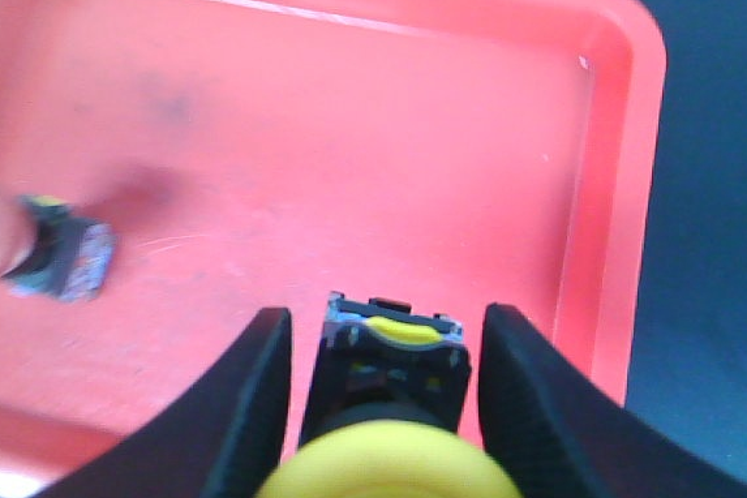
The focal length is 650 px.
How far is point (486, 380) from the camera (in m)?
0.112
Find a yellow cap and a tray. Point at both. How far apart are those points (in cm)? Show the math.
Yellow cap: at (374, 475), depth ≈ 7.5 cm
Tray: at (299, 117), depth ≈ 31.6 cm
Gap across the image ≈ 8.1 cm
Depth gap = 31.6 - 7.5 = 24.1 cm
Distance = √(gap across the image² + depth gap²) = √(8.1² + 24.1²) = 25.4 cm
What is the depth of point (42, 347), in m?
0.294
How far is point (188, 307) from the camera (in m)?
0.295
